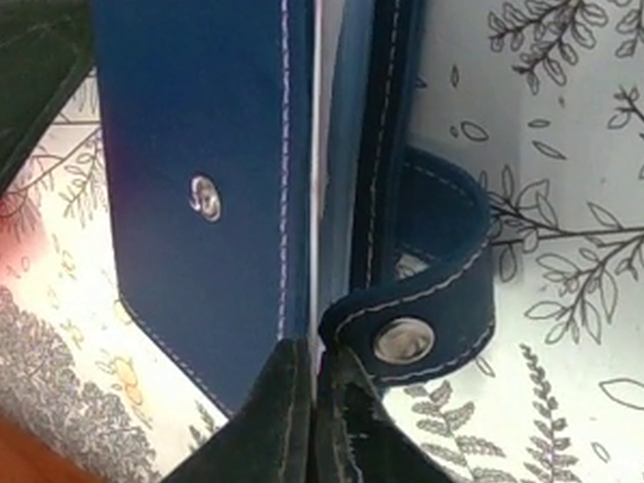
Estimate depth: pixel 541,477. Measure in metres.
0.177 metres, roughly.
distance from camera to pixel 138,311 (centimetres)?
Around 20.4 centimetres.
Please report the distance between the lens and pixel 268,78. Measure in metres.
It's about 0.143 metres away.
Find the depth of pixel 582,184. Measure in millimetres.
It's 145 millimetres away.
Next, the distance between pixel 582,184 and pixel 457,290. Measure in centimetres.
The distance is about 2.6 centimetres.
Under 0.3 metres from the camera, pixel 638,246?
yes
